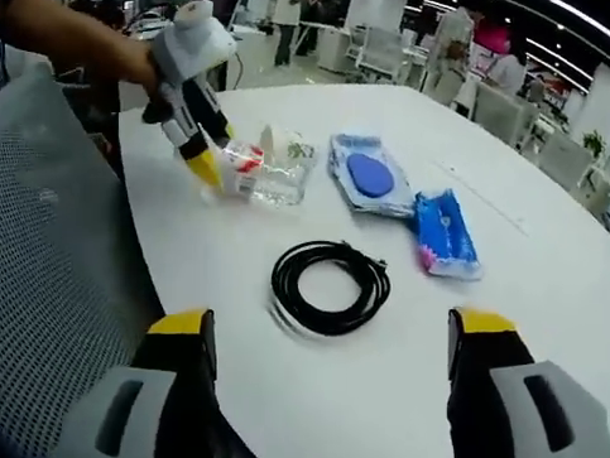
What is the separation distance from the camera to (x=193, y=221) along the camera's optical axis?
1.013ft

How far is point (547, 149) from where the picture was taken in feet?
4.849

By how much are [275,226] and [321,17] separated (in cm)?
589.5

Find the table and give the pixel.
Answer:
[577,303]

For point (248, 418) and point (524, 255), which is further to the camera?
point (524, 255)

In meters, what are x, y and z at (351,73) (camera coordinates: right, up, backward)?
(0.727, 2.516, -3.768)

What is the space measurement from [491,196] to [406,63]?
10.030 ft

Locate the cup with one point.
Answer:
(284, 140)

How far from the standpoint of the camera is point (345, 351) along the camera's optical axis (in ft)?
0.756

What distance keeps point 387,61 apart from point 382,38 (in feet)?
0.967

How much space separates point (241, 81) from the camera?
2.002 meters

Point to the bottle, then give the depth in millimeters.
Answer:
[274,172], 314 millimeters

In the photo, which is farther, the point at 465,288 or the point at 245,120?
the point at 245,120

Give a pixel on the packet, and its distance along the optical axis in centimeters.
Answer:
[369, 173], 42.6 centimeters

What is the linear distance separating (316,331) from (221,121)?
0.271 meters

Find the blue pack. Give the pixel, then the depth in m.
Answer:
[445,232], 0.338 m

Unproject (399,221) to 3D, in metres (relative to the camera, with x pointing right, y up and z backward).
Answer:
(0.138, 0.010, -0.375)

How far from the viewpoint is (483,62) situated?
6.824 feet

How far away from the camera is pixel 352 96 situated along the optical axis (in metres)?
0.764

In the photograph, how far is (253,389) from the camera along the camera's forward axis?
0.634 ft

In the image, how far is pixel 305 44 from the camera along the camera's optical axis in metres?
4.268

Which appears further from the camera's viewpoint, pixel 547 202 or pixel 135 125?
pixel 547 202

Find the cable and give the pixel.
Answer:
(331,285)
